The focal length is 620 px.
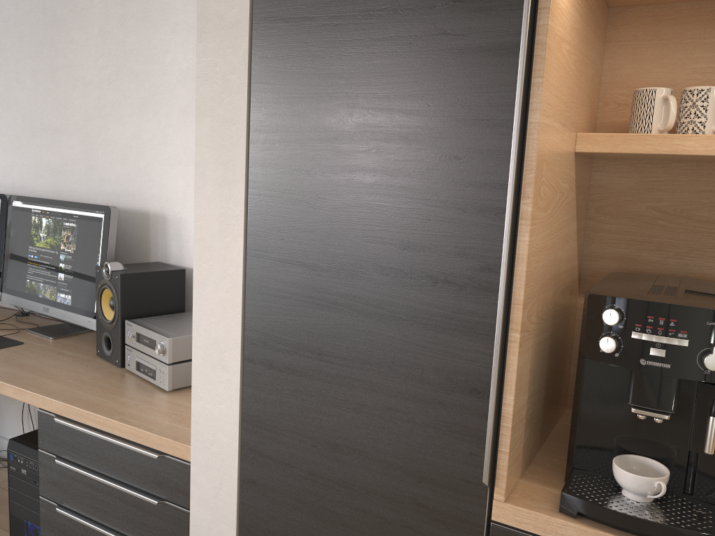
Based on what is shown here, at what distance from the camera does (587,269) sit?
5.26ft

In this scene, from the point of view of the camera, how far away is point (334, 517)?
1347 mm

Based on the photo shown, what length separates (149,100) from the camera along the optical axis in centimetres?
231

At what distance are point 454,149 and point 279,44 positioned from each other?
0.45 meters

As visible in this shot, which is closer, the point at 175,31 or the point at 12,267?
the point at 175,31

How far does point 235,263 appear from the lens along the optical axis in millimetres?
1406

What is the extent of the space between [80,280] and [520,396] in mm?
1800

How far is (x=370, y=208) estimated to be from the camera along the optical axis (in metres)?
1.23

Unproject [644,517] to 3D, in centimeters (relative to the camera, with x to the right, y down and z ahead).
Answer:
(49, 43, 106)

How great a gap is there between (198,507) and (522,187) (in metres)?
1.11

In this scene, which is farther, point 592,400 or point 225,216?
point 225,216

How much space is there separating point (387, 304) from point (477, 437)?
303 mm

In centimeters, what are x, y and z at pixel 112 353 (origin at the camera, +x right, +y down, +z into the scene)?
(-84, 30, 214)

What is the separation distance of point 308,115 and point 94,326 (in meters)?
1.44

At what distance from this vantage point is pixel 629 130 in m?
1.38

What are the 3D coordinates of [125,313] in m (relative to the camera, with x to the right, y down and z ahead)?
(-0.78, 0.15, 2.09)

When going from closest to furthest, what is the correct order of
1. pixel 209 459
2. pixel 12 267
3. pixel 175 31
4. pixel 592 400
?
1. pixel 592 400
2. pixel 209 459
3. pixel 175 31
4. pixel 12 267

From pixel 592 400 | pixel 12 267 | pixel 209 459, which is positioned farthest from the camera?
pixel 12 267

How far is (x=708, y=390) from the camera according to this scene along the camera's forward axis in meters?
1.09

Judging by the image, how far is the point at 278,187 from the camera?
133 centimetres

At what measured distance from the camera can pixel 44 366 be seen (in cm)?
209

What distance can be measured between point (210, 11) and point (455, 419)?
40.0 inches

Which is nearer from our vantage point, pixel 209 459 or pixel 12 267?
pixel 209 459
